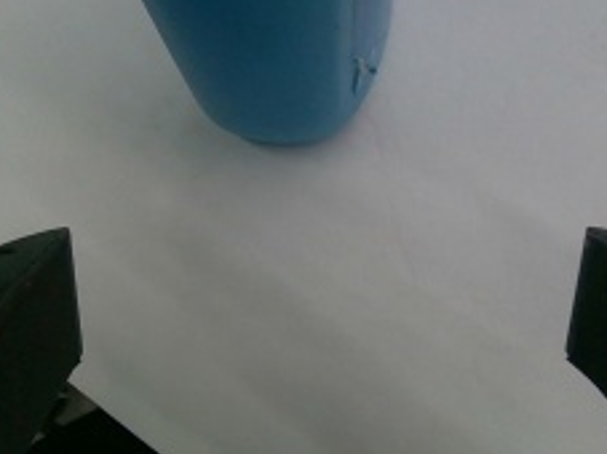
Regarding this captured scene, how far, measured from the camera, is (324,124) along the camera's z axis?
13.7cm

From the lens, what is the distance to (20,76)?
0.541 feet

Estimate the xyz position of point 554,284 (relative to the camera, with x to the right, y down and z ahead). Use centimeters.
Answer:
(6.1, 1.4, 14.4)

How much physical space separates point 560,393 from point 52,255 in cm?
11.6

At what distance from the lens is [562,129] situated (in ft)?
0.500

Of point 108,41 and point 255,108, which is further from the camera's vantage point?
point 108,41

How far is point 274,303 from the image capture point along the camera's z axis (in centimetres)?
14.7

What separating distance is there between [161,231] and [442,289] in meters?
0.073

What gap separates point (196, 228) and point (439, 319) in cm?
6.6

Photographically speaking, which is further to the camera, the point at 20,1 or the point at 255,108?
the point at 20,1

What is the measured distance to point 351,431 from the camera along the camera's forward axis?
13.9 centimetres

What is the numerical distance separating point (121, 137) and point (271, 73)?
6.7 cm

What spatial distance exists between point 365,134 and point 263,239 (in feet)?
0.127

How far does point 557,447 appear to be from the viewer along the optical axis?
0.446 feet

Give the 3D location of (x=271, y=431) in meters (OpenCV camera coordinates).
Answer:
(-0.008, 0.049, 0.140)

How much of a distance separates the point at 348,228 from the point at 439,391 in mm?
45

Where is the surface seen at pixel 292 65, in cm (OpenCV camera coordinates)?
(-0.2, -3.0, 10.8)

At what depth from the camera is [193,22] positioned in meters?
0.095

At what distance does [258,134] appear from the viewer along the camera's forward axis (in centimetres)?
14.0

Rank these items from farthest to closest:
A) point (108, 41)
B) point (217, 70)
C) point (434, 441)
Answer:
1. point (108, 41)
2. point (434, 441)
3. point (217, 70)

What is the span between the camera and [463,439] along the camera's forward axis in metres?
0.138

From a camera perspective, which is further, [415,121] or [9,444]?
[415,121]

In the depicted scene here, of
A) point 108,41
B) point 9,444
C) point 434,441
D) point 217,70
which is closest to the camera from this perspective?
point 9,444
